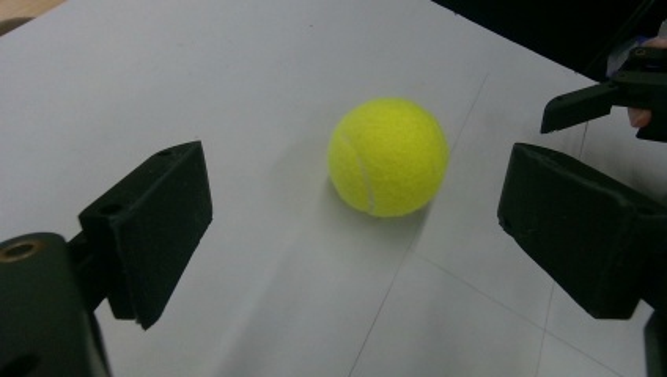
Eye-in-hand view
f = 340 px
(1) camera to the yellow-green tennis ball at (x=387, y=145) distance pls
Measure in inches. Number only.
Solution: 6
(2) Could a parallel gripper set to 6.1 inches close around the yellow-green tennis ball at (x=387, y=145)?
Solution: Yes
